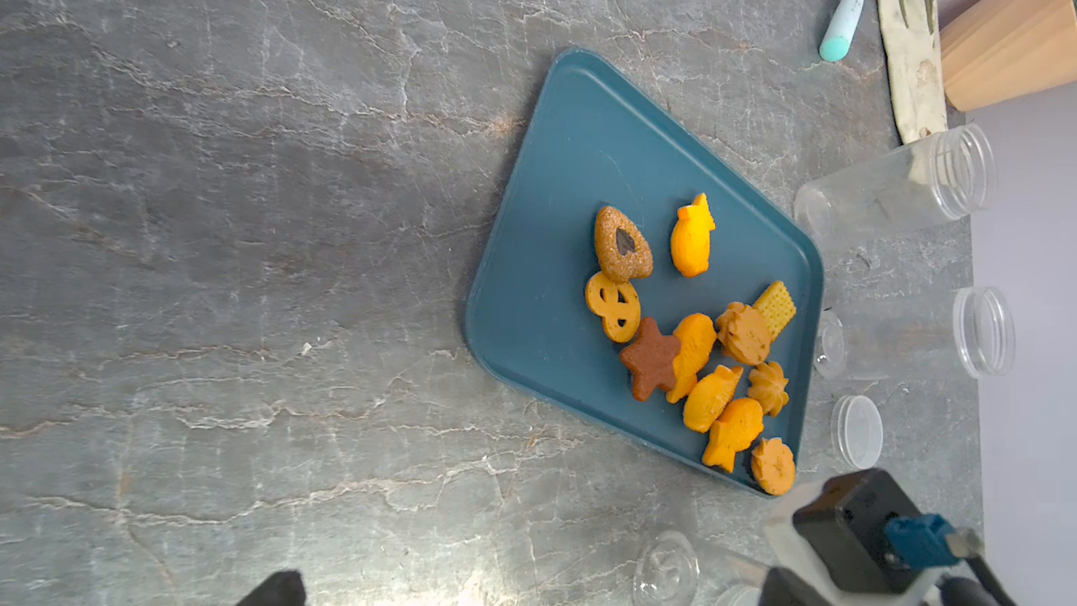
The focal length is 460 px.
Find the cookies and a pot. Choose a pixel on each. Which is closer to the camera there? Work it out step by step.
Cookies: pixel (697, 353), depth ≈ 32.2 cm
Pot: pixel (1013, 50), depth ≈ 52.0 cm
Comparison: 32.2 < 52.0
Closer to the camera: cookies
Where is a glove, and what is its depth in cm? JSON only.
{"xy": [911, 56], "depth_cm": 53.2}
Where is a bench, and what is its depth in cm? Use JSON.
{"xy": [145, 291], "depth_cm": 19.9}
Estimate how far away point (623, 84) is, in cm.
31.9
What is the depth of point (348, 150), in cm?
24.2
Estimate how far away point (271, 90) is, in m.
0.227
